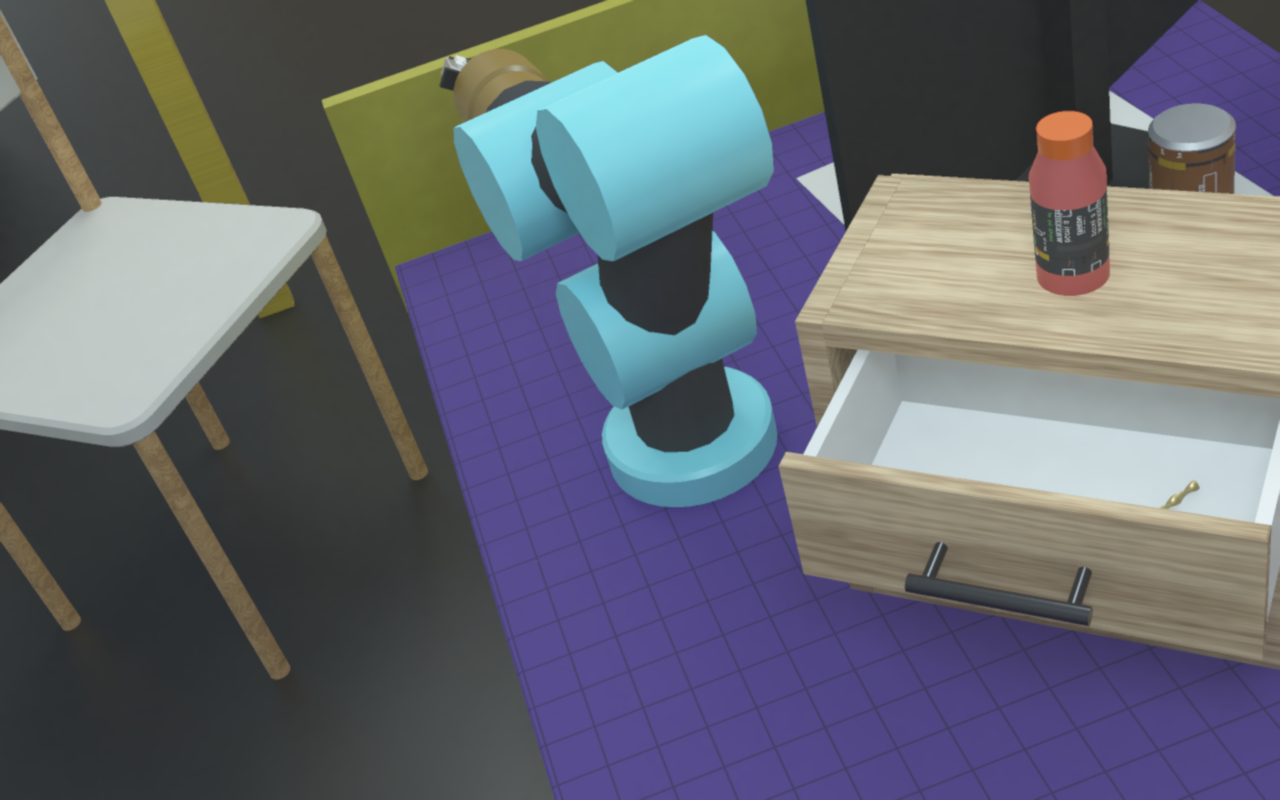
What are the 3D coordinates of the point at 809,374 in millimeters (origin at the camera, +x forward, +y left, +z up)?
(981, -107, 16)

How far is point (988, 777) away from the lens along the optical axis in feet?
3.175

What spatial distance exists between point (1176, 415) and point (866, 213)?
0.772 feet

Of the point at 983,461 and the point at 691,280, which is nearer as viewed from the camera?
the point at 983,461

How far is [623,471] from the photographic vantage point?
121.4 centimetres

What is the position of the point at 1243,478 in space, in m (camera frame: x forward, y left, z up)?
(0.926, -0.361, -0.047)

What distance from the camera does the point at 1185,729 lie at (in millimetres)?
962

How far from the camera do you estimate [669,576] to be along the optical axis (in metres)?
1.160

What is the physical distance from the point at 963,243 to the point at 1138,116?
1.937 feet

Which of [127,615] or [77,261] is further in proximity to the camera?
[127,615]

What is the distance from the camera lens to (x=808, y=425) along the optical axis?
4.106ft

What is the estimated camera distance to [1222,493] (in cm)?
92.1

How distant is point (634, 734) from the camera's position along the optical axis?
1.056m

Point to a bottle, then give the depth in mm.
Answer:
(1069,207), 874 mm

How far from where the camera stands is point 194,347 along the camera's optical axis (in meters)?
1.843

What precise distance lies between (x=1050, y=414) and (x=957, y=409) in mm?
62

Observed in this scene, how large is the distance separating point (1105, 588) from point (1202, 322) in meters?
0.162
